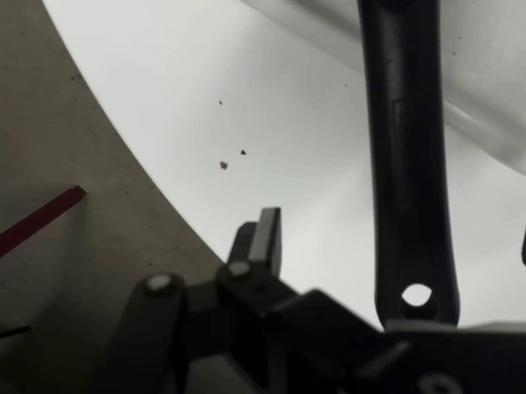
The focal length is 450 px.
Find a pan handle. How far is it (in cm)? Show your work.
Position in the image: (407, 125)
Opposite edges: (370, 143), (443, 138)
Apparent span = √((443 - 370)² + (143 - 138)²) = 73 px
Actual span ≈ 2.5 cm
Distance = focal length · actual span / apparent span = 450 · 2.5 / 73 = 15.4 cm
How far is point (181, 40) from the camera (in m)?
0.23
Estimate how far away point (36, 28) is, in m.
0.99
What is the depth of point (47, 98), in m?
1.04
